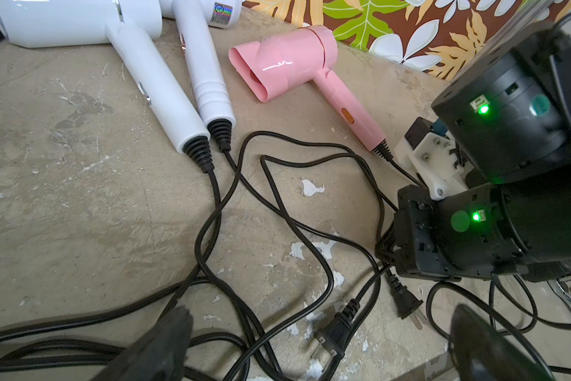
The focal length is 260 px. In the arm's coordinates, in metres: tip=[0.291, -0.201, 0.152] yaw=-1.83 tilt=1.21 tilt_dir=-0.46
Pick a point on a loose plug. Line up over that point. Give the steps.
Loose plug: pixel (333, 339)
Going straight down, the gripper lands at: (237, 362)
Error right in the image ~ 0.075 m
Error up in the image ~ 0.018 m
Image right, in the arm's axes = (cos(yaw), sin(yaw)) = (cos(-1.83), sin(-1.83)) = (-0.256, -0.967)
Image up, in the arm's axes = (-sin(yaw), cos(yaw)) = (0.967, -0.256)
Move = error right * image right + error up * image up = 0.075 * (-0.256, -0.967) + 0.018 * (0.967, -0.256) = (-0.002, -0.077) m
Target = tip + move = (0.291, -0.201) + (-0.002, -0.077) = (0.289, -0.278) m
Length of the move = sqrt((-0.002)**2 + (-0.077)**2) = 0.077 m
Lined up to begin with (within 0.02 m)? 0.077 >= 0.02, so no
